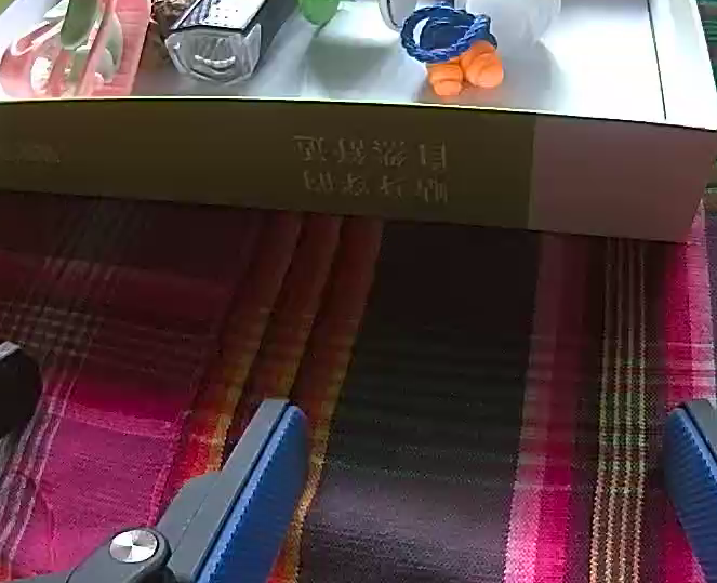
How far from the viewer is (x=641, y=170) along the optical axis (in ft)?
0.40

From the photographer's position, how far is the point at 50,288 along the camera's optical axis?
16.3 cm

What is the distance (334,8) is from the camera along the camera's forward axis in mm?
197

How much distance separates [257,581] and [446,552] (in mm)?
37

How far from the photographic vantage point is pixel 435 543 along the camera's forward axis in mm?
114

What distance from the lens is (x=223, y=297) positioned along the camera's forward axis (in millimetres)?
152

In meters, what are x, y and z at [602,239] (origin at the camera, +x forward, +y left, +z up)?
(0.144, -0.055, 0.012)

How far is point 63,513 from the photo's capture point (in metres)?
0.13

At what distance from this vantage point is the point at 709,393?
4.69 inches

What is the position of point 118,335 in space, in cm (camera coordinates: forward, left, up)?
(15.1, 5.7, -1.1)

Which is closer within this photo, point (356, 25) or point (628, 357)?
point (628, 357)

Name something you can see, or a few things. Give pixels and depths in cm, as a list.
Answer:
- small grater (235,4): 18.2 cm

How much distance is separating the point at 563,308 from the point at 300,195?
0.07 m

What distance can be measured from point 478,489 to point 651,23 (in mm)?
157

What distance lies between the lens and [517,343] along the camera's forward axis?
134 mm

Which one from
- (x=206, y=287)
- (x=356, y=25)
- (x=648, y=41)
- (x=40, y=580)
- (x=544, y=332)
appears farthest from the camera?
(x=356, y=25)

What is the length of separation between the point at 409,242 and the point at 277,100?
45 millimetres

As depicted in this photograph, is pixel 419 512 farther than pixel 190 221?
No
